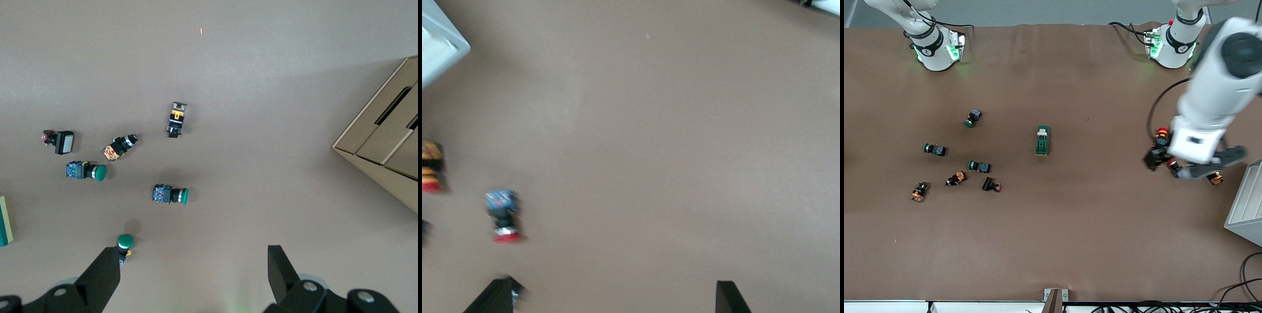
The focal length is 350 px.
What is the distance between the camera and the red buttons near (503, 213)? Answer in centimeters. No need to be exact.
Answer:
about 52 cm
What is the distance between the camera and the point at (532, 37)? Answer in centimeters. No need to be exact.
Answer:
about 54 cm
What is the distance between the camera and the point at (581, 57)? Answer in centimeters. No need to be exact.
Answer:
about 54 cm
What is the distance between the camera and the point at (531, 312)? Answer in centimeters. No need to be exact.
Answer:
about 54 cm
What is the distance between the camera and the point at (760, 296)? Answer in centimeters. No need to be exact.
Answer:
about 53 cm
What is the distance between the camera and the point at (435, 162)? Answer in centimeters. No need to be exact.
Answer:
about 53 cm
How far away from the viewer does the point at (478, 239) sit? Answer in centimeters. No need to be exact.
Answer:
about 54 cm
